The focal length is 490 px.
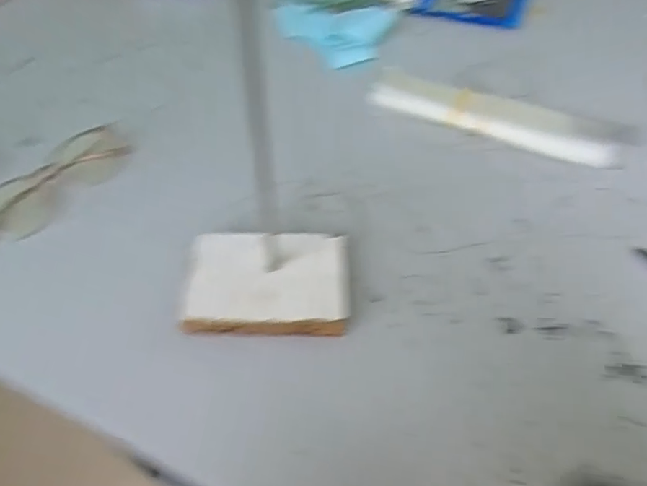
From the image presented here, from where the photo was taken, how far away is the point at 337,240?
0.329 meters

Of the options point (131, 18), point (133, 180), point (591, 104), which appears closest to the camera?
point (133, 180)

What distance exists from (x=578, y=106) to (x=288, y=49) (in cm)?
28.0

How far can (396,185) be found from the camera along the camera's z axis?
387mm

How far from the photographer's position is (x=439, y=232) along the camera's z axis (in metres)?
0.357

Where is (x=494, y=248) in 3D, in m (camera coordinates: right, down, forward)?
(0.119, 0.003, 0.348)

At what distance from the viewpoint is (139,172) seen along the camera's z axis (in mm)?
410

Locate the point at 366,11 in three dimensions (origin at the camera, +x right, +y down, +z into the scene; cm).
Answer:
(4.8, -26.0, 54.4)

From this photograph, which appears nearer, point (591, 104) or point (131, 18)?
point (591, 104)

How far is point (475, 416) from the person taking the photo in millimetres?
272

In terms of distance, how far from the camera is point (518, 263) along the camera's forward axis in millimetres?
339

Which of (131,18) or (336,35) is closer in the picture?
(336,35)

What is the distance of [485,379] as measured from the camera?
28.6cm

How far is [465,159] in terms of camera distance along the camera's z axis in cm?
40.0

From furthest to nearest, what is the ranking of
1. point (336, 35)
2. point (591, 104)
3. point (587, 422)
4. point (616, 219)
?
point (336, 35)
point (591, 104)
point (616, 219)
point (587, 422)

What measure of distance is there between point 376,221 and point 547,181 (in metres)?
0.141

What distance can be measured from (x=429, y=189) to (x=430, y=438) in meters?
0.188

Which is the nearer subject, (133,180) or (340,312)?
(340,312)

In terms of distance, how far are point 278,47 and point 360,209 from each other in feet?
0.729

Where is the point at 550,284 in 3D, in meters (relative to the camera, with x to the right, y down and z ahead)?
(0.149, 0.027, 0.327)

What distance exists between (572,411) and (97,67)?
0.504 m

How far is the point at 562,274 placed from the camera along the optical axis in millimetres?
333

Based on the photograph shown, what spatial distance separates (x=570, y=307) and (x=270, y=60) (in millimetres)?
339
